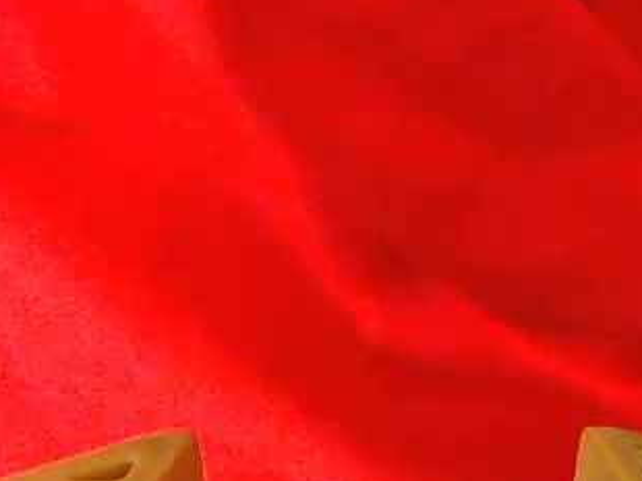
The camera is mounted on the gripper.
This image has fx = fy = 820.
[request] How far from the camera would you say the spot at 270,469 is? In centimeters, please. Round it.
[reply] 14 centimeters.
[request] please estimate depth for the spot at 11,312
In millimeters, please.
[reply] 157 millimeters.
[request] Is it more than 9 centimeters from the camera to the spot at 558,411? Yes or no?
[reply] Yes.
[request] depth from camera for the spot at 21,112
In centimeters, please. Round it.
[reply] 15 centimeters.
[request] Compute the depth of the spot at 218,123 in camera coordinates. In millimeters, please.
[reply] 127 millimeters.
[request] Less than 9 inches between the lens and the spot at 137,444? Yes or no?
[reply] Yes.
